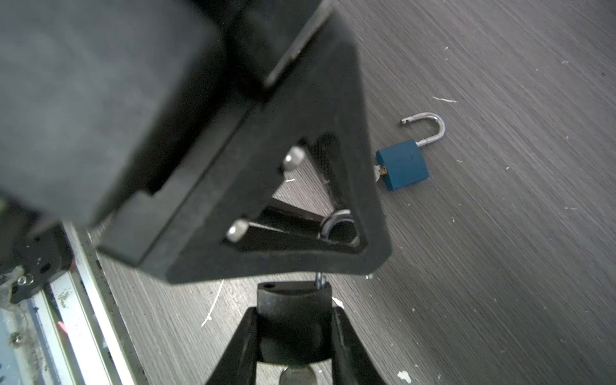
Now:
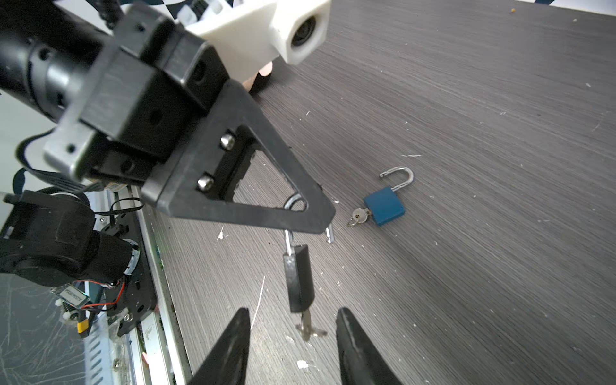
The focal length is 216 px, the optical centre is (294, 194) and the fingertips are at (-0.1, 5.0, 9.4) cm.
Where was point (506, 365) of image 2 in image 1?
[496, 353]
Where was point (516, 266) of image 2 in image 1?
[531, 255]
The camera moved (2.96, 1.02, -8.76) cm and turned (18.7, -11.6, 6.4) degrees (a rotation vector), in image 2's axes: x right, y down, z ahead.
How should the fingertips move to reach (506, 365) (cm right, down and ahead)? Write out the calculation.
Match in image 1: (496, 353)
Lens distortion: small
With the camera's turn undone = (496, 353) rotated by (-18.7, 11.6, -6.4) degrees = (787, 556)
Disparity in x = 787 - 506 = 281 px
Pixels from centre = 787 - 294 = 493 px
Depth = (focal length * move right - pixels from centre * move ahead) / disparity = (216 * 2.96 - 493 * (-8.76)) / 281 = (639.36 - (-4318.68)) / 281 = 4958.04 / 281 = 17.6 cm
Right of the camera ≈ 17.4 cm
Down from the camera ≈ 13.0 cm
From the fingertips = (right, down, depth) - fingertips = (17.4, 13.0, 17.6) - (-0.1, 5.0, 9.4) = (17.5, 8.0, 8.2) cm
If I closed now, would that point be between the fingertips? no
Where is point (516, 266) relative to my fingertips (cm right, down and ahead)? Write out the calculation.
Match in image 1: (531, 255)
Lens distortion: small
With the camera's turn undone = (531, 255) rotated by (-18.7, 11.6, -6.4) degrees = (736, 335)
Disparity in x = 736 - 516 = 220 px
Pixels from centre = 736 - 294 = 442 px
Depth = (focal length * move right - pixels from centre * move ahead) / disparity = (216 * 2.96 - 442 * (-8.76)) / 220 = (639.36 - (-3871.92)) / 220 = 4511.28 / 220 = 20.5 cm
Right of the camera ≈ 21.2 cm
Down from the camera ≈ 6.3 cm
From the fingertips = (right, down, depth) - fingertips = (21.2, 6.3, 20.5) - (-0.1, 5.0, 9.4) = (21.3, 1.3, 11.1) cm
If I closed now, would that point be between the fingertips? no
